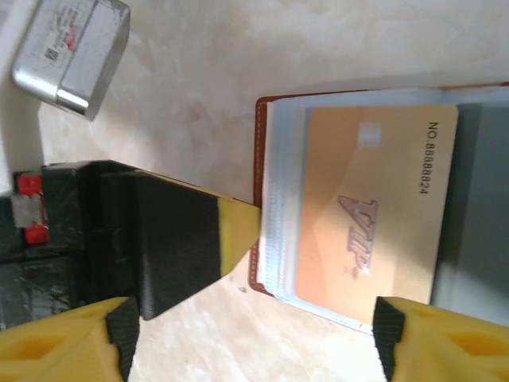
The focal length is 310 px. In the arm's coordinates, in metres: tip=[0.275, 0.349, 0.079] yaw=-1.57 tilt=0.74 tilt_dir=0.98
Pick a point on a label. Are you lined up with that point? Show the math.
Label: pixel (64, 37)
Where the gripper would land if lowered straight down: (325, 271)
Gap right in the picture ≈ -0.062 m
Gap up in the picture ≈ 0.088 m
Picture right, in the arm's axes = (cos(yaw), sin(yaw)) = (cos(-1.57), sin(-1.57)) = (0.001, -1.000)
Picture up, in the arm's axes = (-sin(yaw), cos(yaw)) = (1.000, 0.001)
Move = gap right · picture right + gap up · picture up = -0.062 · (0.001, -1.000) + 0.088 · (1.000, 0.001) = (0.088, 0.062) m
New position = tip + move = (0.275, 0.349) + (0.088, 0.062) = (0.363, 0.411) m
Length of the move = √(0.088² + 0.062²) = 0.108 m
Lined up (within 0.02 m)? 0.108 ≥ 0.02, so no
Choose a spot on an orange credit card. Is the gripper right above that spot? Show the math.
Orange credit card: pixel (374, 199)
Where the gripper would land if lowered straight down: (325, 271)
Gap right in the picture ≈ 0.020 m
Gap up in the picture ≈ 0.032 m
Picture right, in the arm's axes = (cos(yaw), sin(yaw)) = (cos(-1.57), sin(-1.57)) = (0.001, -1.000)
Picture up, in the arm's axes = (-sin(yaw), cos(yaw)) = (1.000, 0.001)
Move = gap right · picture right + gap up · picture up = 0.020 · (0.001, -1.000) + 0.032 · (1.000, 0.001) = (0.032, -0.020) m
New position = tip + move = (0.275, 0.349) + (0.032, -0.020) = (0.307, 0.329) m
Length of the move = √(0.032² + (-0.020)²) = 0.038 m
Lined up (within 0.02 m)? 0.038 ≥ 0.02, so no
